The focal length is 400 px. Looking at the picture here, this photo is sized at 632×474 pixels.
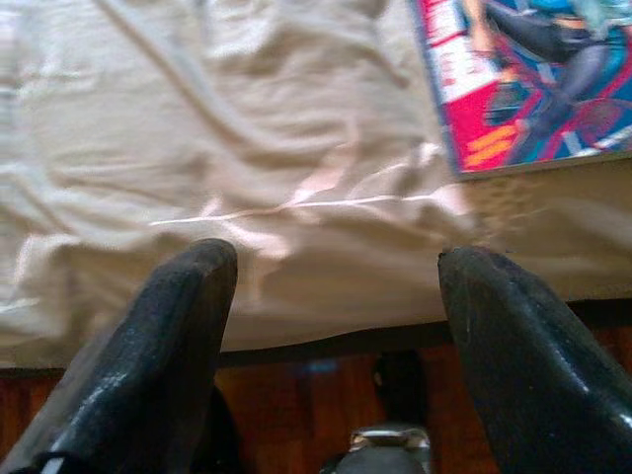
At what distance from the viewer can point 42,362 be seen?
12.67 inches

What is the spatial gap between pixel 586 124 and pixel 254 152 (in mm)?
226

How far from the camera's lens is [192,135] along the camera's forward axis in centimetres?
28.5

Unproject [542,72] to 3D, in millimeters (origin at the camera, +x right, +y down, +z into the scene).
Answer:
(158, -111, 265)

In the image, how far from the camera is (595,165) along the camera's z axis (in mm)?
264

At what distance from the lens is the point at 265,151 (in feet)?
0.917

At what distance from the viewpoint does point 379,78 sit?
0.285 m

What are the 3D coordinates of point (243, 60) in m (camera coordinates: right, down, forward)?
(-0.052, -0.130, 0.293)

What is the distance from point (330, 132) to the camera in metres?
0.279

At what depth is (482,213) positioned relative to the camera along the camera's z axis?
27.3 centimetres

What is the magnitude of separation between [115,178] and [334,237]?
164 millimetres

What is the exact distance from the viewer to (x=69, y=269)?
0.936 feet

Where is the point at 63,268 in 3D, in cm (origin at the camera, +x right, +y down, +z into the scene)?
(-18.2, 2.5, 28.5)

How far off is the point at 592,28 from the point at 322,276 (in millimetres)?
256

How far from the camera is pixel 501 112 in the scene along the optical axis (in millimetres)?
265

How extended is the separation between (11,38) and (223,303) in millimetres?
357

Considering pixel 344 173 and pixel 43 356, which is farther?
pixel 43 356

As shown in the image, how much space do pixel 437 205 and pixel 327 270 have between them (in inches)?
3.57

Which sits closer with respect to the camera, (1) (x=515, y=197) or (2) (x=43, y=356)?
(1) (x=515, y=197)

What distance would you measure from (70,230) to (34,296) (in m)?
0.060
